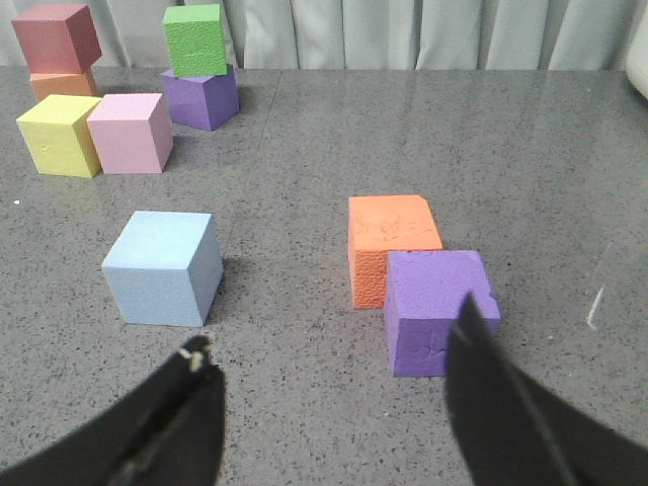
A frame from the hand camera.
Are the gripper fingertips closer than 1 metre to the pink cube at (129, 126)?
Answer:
yes
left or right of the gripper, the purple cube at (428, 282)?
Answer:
right
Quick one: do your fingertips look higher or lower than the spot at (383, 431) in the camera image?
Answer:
higher
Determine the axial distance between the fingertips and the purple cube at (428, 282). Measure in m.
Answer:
0.184 metres
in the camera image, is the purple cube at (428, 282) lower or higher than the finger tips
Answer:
higher
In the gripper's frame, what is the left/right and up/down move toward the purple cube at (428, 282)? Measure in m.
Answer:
right: 0.063 metres, down: 0.069 metres
